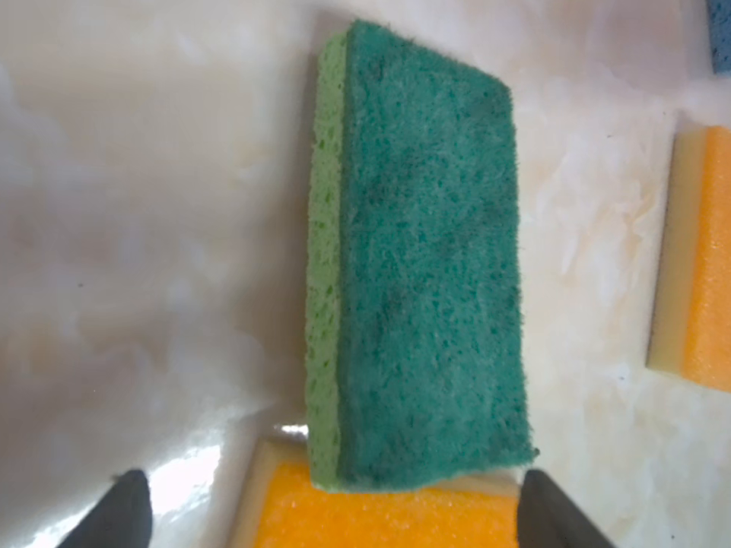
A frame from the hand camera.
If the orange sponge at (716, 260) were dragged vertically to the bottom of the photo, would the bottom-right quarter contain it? Yes
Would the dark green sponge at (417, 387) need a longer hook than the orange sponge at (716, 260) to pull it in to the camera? No
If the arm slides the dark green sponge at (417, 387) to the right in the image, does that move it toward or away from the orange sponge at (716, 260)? Toward
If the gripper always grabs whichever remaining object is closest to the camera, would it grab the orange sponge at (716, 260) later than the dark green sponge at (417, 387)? Yes
